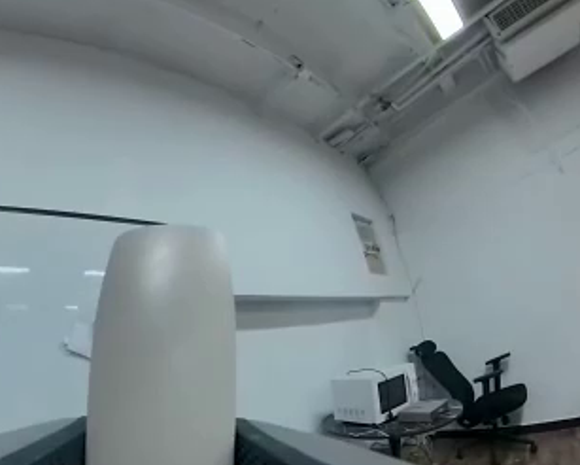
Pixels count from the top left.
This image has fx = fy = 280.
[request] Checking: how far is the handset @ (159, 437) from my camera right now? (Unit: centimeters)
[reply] The distance between the lens and the handset @ (159, 437) is 6.1 cm.
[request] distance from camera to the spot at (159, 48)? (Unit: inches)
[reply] From the viewpoint of this photo, the spot at (159, 48) is 72.9 in away.
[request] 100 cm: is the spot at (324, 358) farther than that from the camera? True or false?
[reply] true
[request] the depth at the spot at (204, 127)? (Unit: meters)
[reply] The z-distance from the camera to the spot at (204, 127) is 1.846 m.
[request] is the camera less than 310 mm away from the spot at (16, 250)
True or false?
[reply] false
